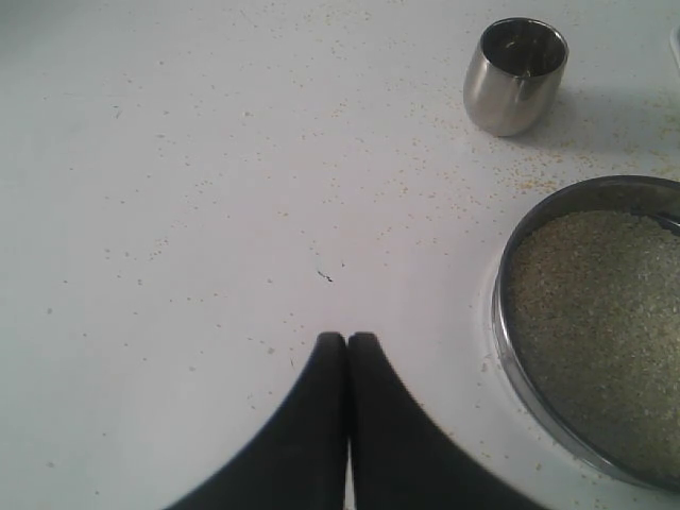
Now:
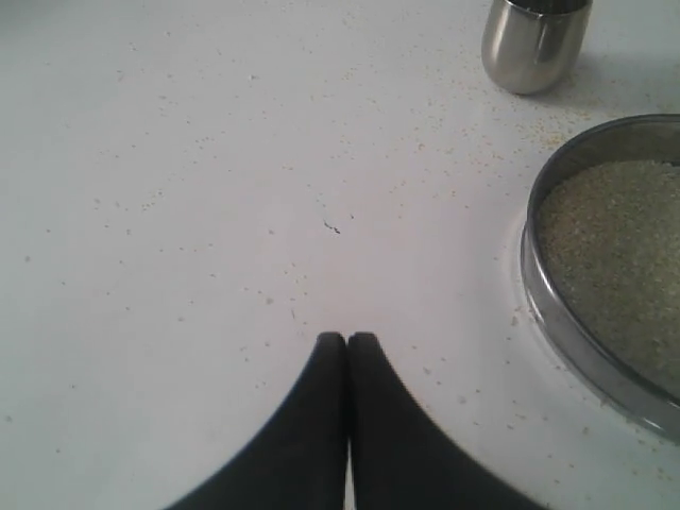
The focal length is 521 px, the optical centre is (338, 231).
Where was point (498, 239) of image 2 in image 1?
[473, 287]
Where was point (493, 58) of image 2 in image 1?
[474, 103]
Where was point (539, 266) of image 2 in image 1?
[504, 332]
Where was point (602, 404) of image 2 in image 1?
[555, 443]
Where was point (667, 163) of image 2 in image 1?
[627, 212]
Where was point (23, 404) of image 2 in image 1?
[62, 451]
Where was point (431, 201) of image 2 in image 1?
[414, 248]
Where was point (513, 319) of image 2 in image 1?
[483, 365]
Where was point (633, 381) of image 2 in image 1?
[577, 441]
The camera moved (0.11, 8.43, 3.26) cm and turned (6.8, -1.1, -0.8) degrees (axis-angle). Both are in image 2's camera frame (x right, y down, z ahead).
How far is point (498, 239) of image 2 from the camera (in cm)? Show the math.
Match in image 1: (473, 287)
Lens distortion: small
Without the rotation = (473, 287) rotated by (-6.8, 1.1, 0.8) degrees = (485, 353)
Disparity in y = 353 − 239 = 114 px
Pixels from centre = 353 − 231 = 122 px
Depth = (focal length × move down − pixels from centre × move ahead) / disparity = (521 × 8.43 − 122 × 3.26) / 114 = (4392.03 − 397.72) / 114 = 3994.31 / 114 = 35.0 cm
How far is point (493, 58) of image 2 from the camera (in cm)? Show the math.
Match in image 1: (474, 103)
Lens distortion: small
Without the rotation = (474, 103) rotated by (-6.8, 1.1, 0.8) degrees = (483, 168)
Disparity in y = 168 − 58 = 110 px
Pixels from centre = 168 − 231 = -63 px
Depth = (focal length × move down − pixels from centre × move ahead) / disparity = (521 × 8.43 − (-63) × 3.26) / 110 = (4392.03 − (-205.38)) / 110 = 4597.41 / 110 = 41.8 cm
